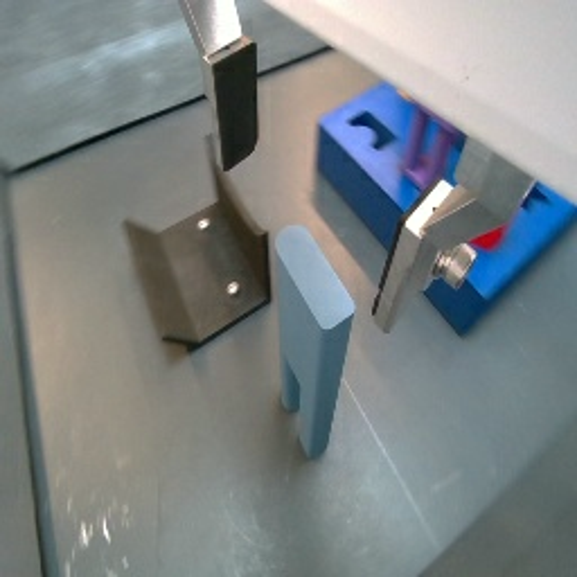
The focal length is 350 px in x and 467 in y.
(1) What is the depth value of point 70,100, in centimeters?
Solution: 45.6 cm
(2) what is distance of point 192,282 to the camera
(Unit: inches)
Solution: 14.0 in
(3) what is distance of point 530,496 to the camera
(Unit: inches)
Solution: 9.9 in
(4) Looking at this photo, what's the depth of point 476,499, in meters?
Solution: 0.268 m
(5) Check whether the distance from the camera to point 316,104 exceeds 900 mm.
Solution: no
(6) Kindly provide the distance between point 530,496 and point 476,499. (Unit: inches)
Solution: 1.4 in
